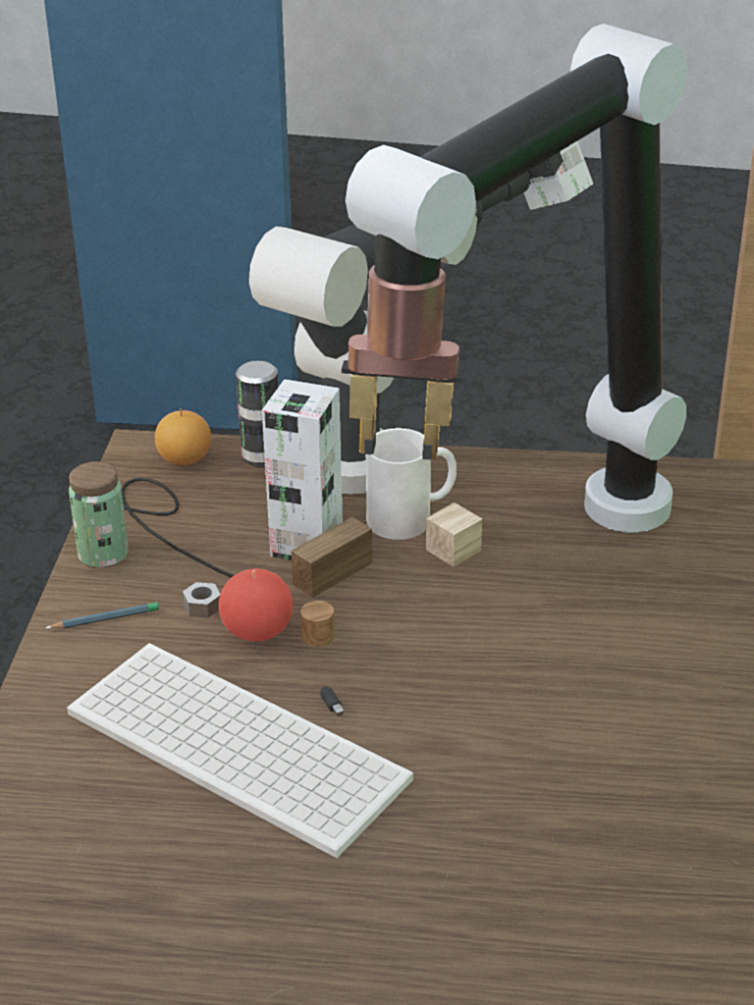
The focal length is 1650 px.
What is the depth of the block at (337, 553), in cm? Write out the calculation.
Actual size ≈ 10.7 cm
Opposite edges: (293, 578), (371, 535)
Size in pixels = √((371 - 293)² + (578 - 535)²) = 89 px
Distance = focal length × actual size / size in pixels = 1650 × 10.7 / 89 = 198.4 cm
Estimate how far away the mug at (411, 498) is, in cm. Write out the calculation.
Actual size ≈ 13.1 cm
Opposite edges: (411, 430), (411, 537)
Size in pixels = 537 - 430 = 107 px
Distance = focal length × actual size / size in pixels = 1650 × 13.1 / 107 = 202.0 cm
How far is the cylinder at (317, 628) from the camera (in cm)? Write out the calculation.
Actual size ≈ 5.1 cm
Opposite edges: (316, 600), (318, 646)
Size in pixels = √((318 - 316)² + (646 - 600)²) = 46 px
Distance = focal length × actual size / size in pixels = 1650 × 5.1 / 46 = 182.9 cm
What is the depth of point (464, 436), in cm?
391.3
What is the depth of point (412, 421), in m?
3.970
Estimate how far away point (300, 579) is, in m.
1.926
